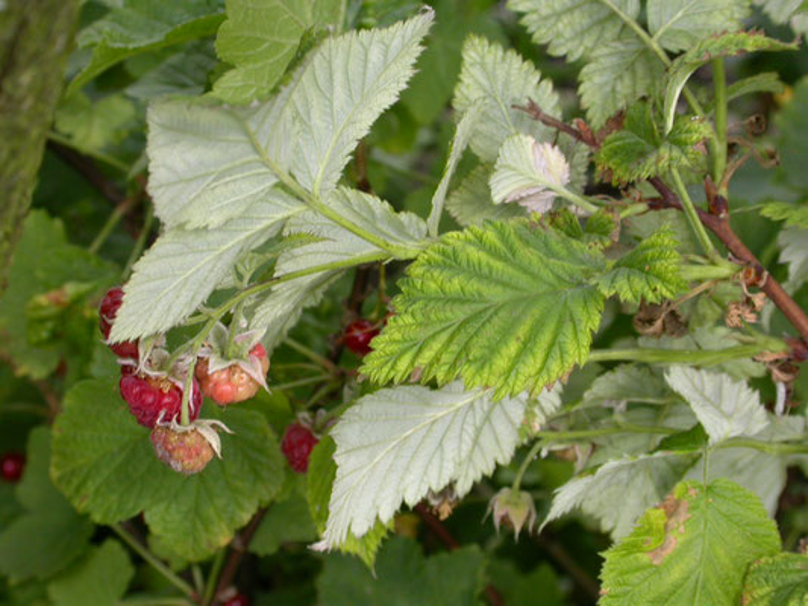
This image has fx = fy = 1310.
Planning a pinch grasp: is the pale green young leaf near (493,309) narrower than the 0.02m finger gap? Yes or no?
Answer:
no
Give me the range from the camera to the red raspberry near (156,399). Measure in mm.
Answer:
299mm
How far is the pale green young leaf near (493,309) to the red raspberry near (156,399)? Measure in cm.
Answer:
8cm
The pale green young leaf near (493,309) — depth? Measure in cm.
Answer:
30cm
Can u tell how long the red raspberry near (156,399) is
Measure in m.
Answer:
0.02m
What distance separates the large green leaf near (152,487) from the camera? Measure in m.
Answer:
0.39m
